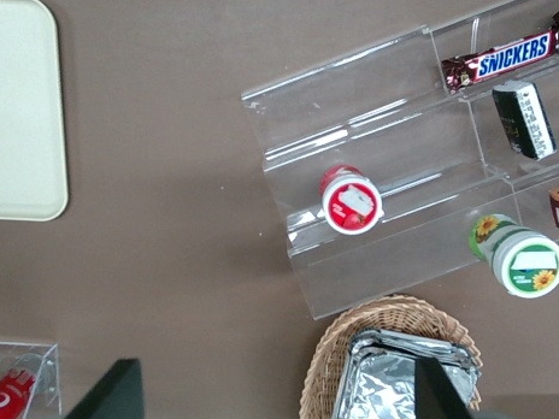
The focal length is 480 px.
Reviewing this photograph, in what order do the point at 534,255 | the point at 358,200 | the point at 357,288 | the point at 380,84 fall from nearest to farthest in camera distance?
the point at 534,255, the point at 358,200, the point at 357,288, the point at 380,84

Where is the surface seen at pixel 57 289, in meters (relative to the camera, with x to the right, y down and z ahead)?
(-0.285, 0.103, 0.644)

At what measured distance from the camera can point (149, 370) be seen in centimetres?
66.6

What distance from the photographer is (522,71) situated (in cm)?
50.2

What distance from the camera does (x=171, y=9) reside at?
1.775ft

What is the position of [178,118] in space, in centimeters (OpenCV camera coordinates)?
(-11.9, -10.8, 57.5)

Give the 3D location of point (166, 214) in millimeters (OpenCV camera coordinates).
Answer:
(-140, 7, 608)

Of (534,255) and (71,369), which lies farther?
(71,369)

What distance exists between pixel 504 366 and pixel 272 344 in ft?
1.047

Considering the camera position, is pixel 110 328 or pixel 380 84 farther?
pixel 110 328

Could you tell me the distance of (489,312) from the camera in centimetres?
62.4

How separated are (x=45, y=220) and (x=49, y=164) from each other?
73mm

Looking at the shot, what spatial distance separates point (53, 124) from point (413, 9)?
17.23 inches

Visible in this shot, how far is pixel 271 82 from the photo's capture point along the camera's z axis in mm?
555

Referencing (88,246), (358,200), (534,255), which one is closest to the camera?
(534,255)

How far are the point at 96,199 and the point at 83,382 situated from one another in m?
0.263

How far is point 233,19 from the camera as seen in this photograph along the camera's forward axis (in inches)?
21.32

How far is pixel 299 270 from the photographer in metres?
0.513

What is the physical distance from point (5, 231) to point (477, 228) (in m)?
0.555

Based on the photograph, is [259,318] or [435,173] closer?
[435,173]

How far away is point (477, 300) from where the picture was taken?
622 millimetres

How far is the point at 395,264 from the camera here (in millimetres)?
495

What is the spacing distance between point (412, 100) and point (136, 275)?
40.9 centimetres
